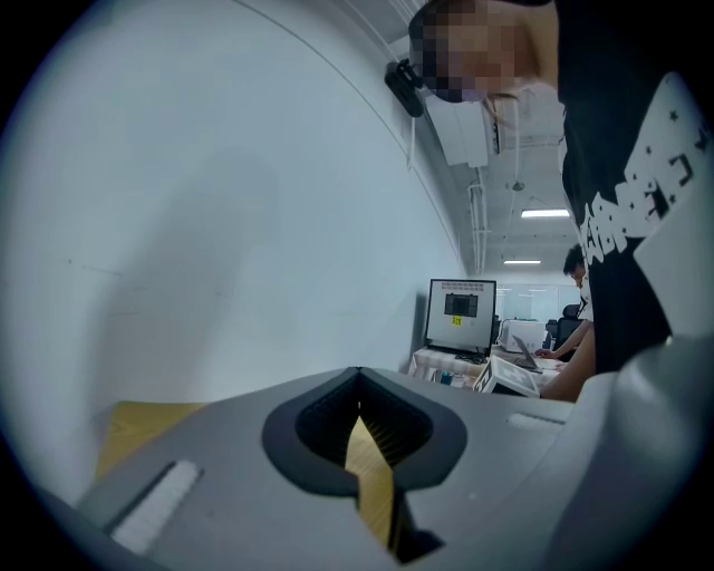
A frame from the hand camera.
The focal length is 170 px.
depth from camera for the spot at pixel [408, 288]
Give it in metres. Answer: 1.062m
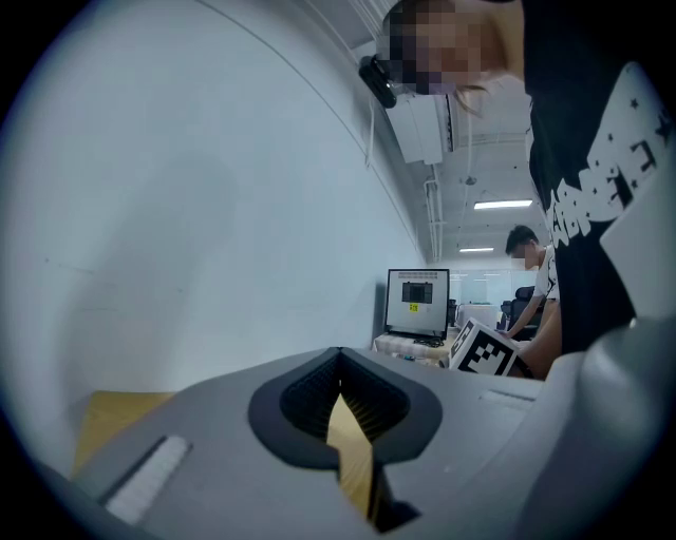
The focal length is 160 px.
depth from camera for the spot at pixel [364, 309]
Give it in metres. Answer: 1.034m
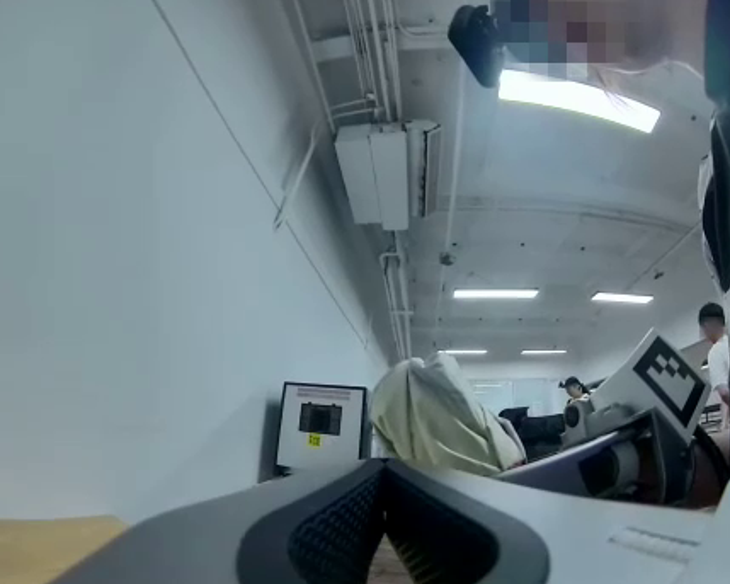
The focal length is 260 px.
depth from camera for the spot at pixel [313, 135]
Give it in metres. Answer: 1.687m
